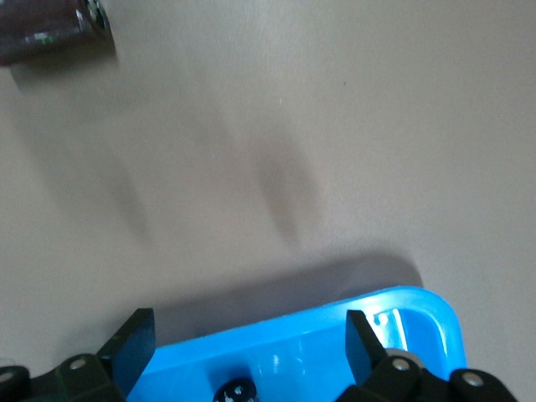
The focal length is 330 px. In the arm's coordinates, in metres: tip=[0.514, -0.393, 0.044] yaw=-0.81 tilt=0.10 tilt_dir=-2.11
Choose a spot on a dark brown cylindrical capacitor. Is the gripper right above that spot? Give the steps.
Dark brown cylindrical capacitor: at (36, 27)
Spot straight below the gripper: (253, 282)
Offset right in the picture ≈ -0.104 m
Offset up in the picture ≈ 0.152 m
Picture right, in the arm's axes = (cos(yaw), sin(yaw)) = (cos(-0.81), sin(-0.81)) = (0.689, -0.724)
Picture up, in the arm's axes = (-sin(yaw), cos(yaw)) = (0.724, 0.689)
Move = offset right × picture right + offset up × picture up = -0.104 × (0.689, -0.724) + 0.152 × (0.724, 0.689) = (0.038, 0.180) m
Goal = tip + move = (0.514, -0.393) + (0.038, 0.180) = (0.552, -0.213) m
Length of the move = √(0.038² + 0.180²) = 0.184 m
Lined up (within 0.02 m)? 0.184 ≥ 0.02, so no
